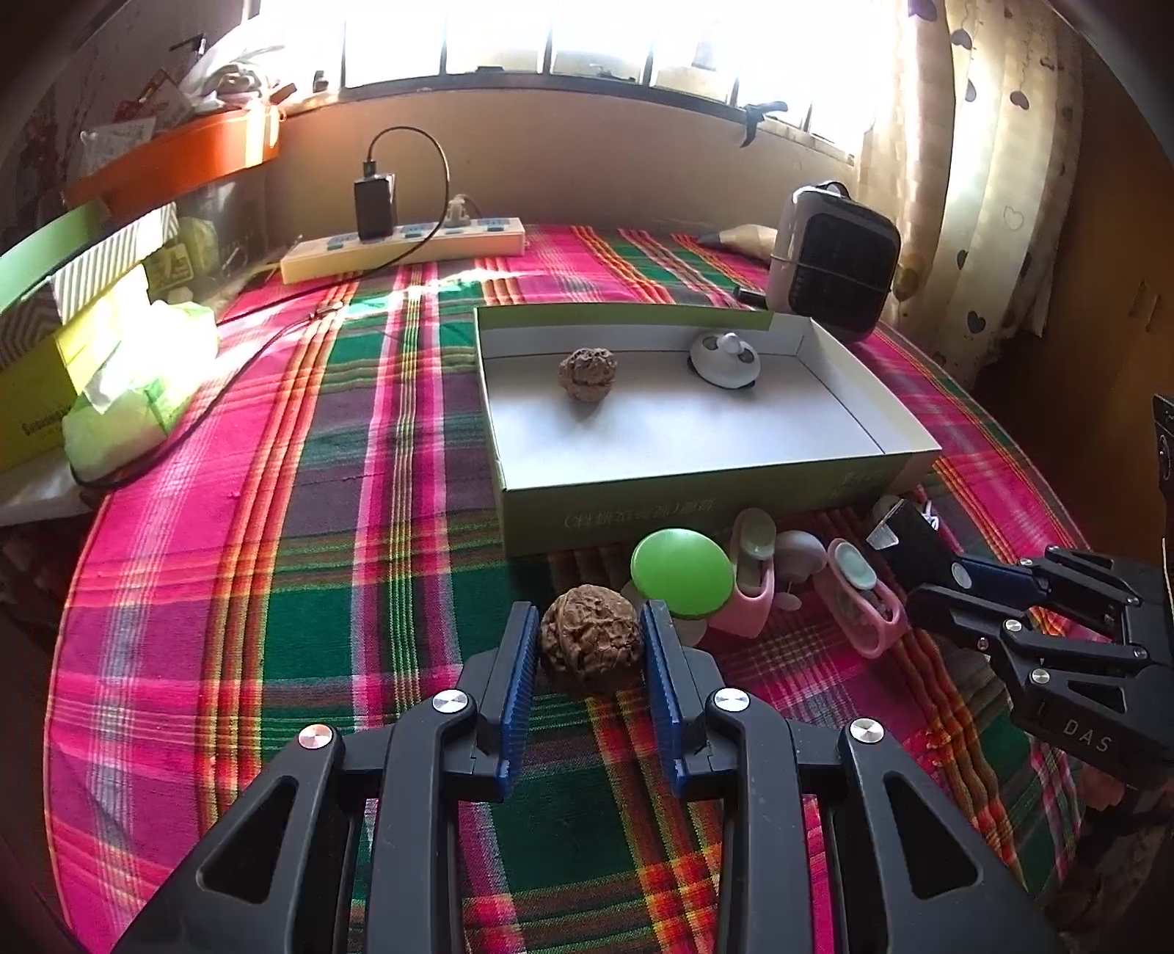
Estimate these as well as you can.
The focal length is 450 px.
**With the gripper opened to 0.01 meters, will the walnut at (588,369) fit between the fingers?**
Nope

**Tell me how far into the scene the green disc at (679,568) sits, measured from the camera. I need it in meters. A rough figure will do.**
0.14 meters

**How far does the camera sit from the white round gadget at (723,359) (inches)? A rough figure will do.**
10 inches

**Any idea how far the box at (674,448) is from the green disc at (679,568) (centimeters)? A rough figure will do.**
10 centimeters

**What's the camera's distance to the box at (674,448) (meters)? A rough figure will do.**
0.22 meters

